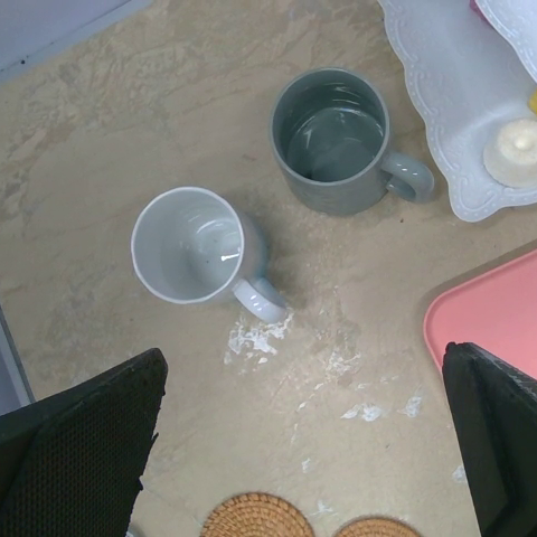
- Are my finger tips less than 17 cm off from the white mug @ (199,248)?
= No.
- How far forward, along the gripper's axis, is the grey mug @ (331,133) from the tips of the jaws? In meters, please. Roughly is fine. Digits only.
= 0.29
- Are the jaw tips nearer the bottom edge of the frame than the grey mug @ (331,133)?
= Yes.
